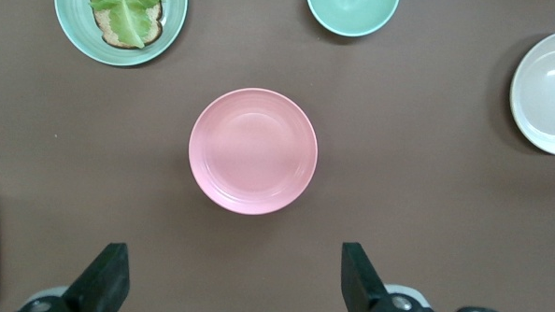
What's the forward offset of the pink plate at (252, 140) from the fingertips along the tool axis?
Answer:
16.5 inches forward.
